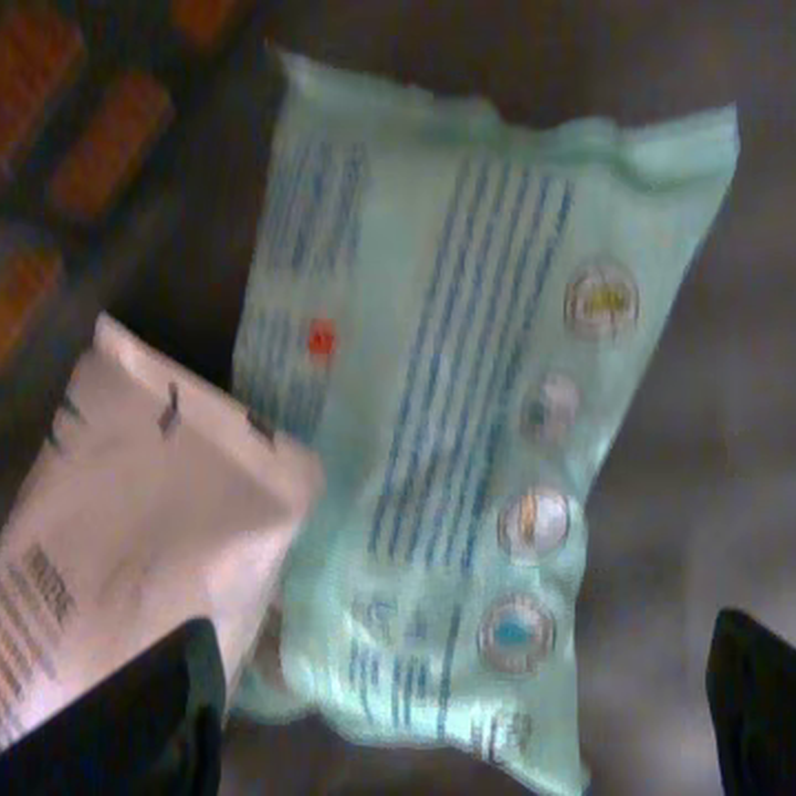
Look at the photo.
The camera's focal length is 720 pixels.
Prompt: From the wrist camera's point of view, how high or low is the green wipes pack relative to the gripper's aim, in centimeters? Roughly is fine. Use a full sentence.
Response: To bring the jaws onto the green wipes pack vertically in the wrist view, the gripper should travel 5 centimetres up.

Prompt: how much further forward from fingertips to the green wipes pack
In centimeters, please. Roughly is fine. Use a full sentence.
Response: Moving straight along its axis, the tool tip reaches the level of the green wipes pack after 4 centimetres.

